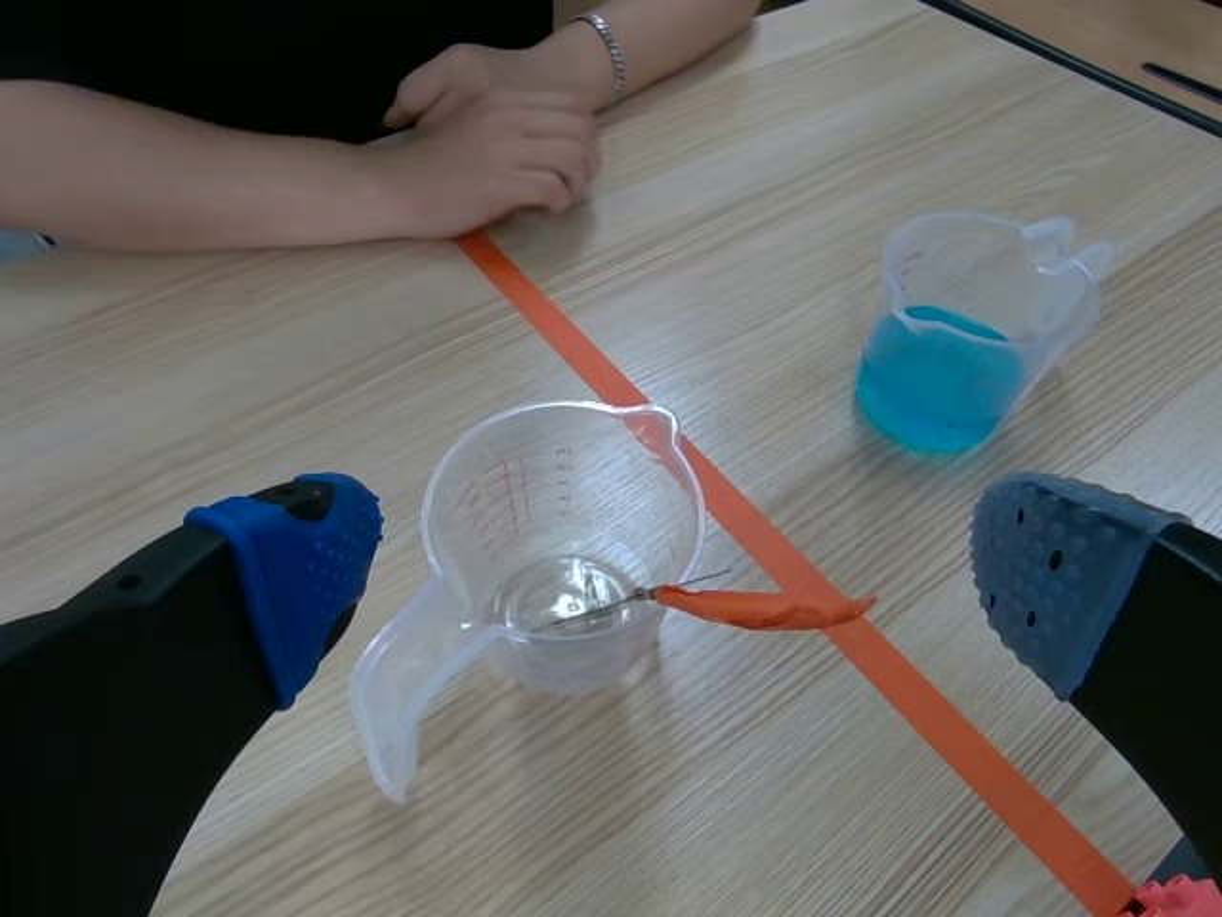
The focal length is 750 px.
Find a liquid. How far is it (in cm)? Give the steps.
Position in the image: (936, 386)
Edges: (867, 351), (1008, 412)
Size in the image = sqrt((1008 - 867)^2 + (412 - 351)^2) = 154 px
Physical size ≈ 6.9 cm
Depth = focal length * physical size / size in the image = 750 * 6.9 / 154 = 33.6 cm
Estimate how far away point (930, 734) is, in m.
0.295
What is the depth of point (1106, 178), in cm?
53.2
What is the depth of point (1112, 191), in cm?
52.3
